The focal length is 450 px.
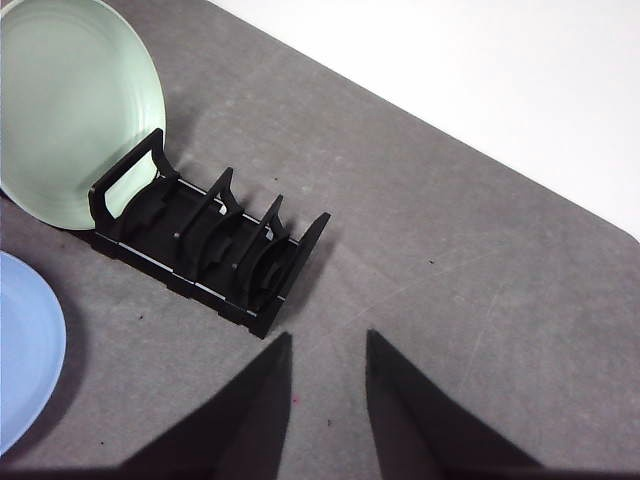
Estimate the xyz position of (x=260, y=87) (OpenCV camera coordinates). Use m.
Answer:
(-0.099, -0.223, 0.665)

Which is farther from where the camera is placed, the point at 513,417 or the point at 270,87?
the point at 270,87

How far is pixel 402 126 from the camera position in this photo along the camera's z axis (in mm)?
736

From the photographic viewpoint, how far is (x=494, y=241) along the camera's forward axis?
2.120ft

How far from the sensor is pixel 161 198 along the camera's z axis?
18.61 inches

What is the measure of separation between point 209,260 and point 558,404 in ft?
1.383

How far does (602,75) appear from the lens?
64.0cm

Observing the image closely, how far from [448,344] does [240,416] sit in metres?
0.468

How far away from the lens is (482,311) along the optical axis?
1.836 feet

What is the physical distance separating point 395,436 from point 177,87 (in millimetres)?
606

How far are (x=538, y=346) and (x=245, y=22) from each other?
66.0cm

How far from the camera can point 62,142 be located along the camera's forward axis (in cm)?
40.3

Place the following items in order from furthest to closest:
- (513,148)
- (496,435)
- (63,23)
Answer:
(513,148)
(63,23)
(496,435)

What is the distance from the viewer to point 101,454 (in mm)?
340

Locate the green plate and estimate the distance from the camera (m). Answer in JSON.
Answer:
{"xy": [75, 105], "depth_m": 0.411}

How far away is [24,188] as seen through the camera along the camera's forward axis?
36.0 cm

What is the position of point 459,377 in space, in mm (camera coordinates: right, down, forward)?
(143, 151, 492)

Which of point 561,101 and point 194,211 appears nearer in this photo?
point 194,211
